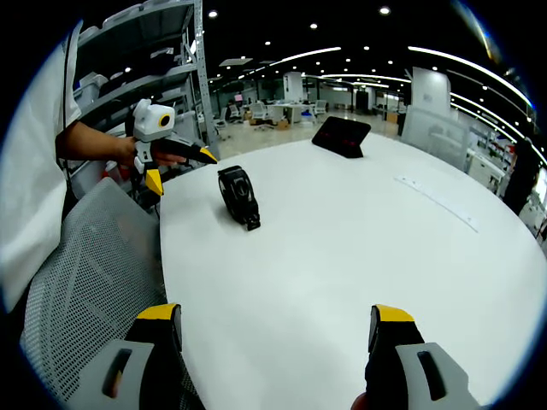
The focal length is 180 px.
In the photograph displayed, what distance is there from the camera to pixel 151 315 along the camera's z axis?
7.9cm

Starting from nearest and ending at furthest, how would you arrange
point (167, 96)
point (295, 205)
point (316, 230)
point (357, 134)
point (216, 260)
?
point (216, 260) → point (316, 230) → point (295, 205) → point (357, 134) → point (167, 96)

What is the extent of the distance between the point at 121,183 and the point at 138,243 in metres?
0.971

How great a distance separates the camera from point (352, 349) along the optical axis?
13.7cm

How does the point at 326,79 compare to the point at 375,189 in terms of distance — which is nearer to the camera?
the point at 375,189

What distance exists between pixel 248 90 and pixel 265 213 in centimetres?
633.8

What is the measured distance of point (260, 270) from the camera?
0.758 feet

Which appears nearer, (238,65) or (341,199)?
(341,199)

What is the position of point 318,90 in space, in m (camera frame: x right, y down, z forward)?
(1.431, -4.261, 4.907)

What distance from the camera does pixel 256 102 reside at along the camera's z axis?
4.551 meters

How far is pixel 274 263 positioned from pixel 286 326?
0.296 feet

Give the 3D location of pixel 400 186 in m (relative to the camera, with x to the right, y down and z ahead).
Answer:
(0.318, -0.078, 0.380)

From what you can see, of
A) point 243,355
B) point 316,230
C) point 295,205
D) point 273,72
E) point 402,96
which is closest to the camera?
point 243,355

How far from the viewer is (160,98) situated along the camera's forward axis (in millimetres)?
1438

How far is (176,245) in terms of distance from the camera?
0.908ft

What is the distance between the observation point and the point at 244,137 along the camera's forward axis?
11.827 feet

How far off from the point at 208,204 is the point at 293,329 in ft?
0.986

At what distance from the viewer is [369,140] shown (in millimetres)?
724

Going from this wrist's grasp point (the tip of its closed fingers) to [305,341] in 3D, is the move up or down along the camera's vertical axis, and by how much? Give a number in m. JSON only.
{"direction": "down", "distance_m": 0.066}

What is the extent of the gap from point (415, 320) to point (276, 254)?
0.213 m

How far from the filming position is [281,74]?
15.432ft

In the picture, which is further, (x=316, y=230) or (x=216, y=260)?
(x=316, y=230)

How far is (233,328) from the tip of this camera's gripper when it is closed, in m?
0.089

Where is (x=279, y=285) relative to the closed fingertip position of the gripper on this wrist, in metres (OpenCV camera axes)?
(0.000, 0.023, 0.085)

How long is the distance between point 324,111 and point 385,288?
5.927 m

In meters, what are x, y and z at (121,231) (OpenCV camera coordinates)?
(-0.250, 0.023, 0.214)

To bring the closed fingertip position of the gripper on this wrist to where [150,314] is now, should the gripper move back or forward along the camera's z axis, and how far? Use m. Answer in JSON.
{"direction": "back", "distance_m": 0.046}
